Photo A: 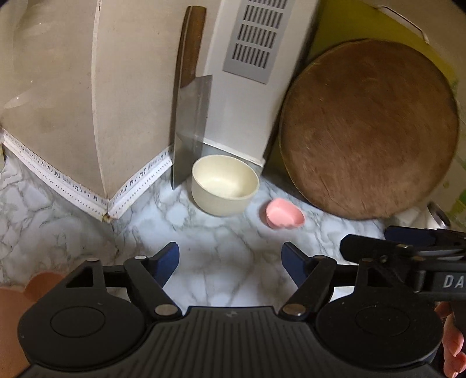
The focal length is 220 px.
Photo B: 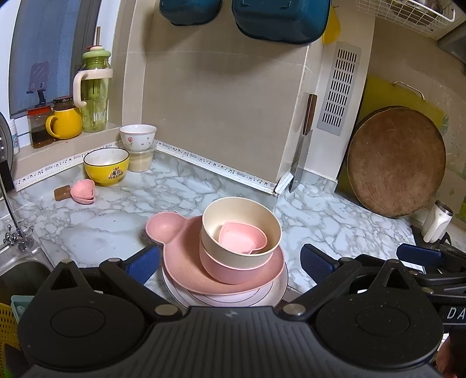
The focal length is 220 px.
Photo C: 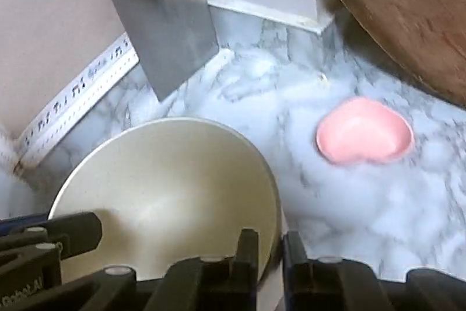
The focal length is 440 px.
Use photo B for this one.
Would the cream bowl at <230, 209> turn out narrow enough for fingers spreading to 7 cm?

no

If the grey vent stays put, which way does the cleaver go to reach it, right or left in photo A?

right

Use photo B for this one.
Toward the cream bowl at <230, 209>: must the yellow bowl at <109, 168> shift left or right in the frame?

right

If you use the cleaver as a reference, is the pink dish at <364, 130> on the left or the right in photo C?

right

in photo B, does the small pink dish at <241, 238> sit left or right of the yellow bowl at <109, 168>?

right

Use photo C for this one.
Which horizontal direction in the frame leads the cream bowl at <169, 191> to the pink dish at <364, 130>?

right

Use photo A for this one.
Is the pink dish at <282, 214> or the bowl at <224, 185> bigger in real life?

the bowl

